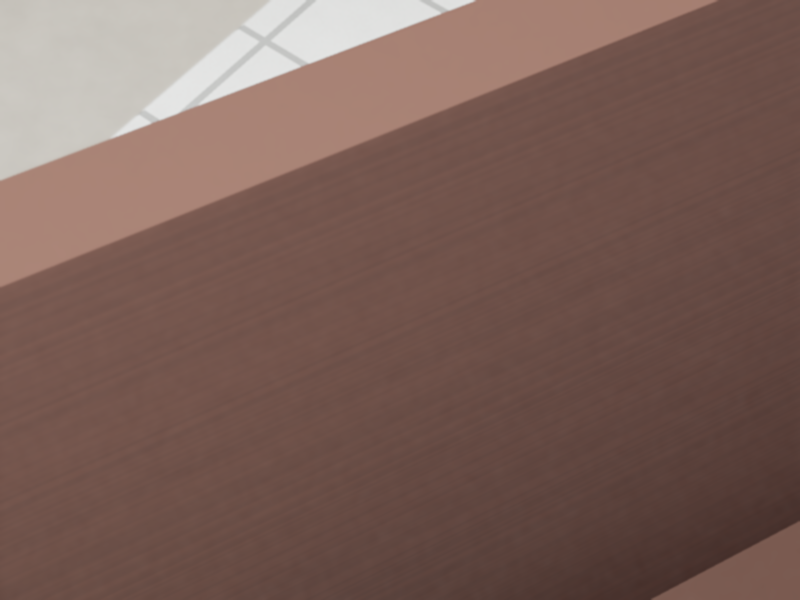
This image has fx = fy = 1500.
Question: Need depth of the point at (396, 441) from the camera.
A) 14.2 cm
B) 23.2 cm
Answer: B) 23.2 cm

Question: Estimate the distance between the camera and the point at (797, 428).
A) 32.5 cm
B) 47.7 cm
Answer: A) 32.5 cm

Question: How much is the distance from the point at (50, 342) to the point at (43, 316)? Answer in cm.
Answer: 0.5 cm

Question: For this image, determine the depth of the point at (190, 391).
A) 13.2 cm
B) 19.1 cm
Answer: B) 19.1 cm

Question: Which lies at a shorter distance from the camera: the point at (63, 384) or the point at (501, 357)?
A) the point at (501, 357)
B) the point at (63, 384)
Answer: B) the point at (63, 384)

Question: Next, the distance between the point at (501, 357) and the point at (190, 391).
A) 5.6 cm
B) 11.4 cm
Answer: A) 5.6 cm

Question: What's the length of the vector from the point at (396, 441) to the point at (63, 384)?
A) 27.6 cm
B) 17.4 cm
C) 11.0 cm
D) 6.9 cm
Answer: D) 6.9 cm

